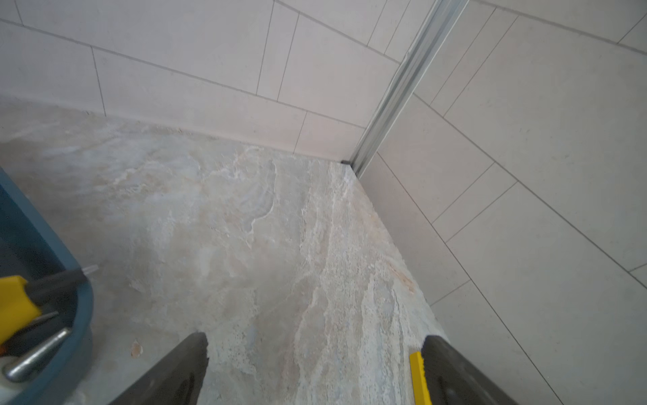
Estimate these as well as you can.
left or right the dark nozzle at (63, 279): Left
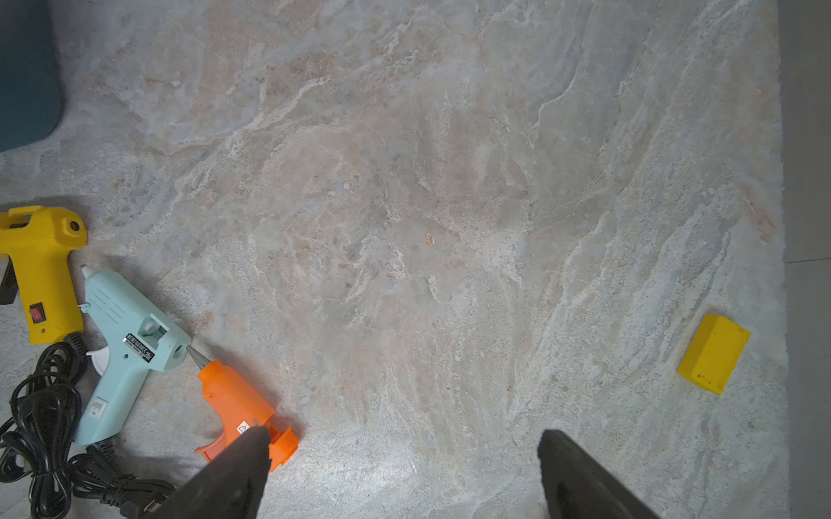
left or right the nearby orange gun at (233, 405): Left
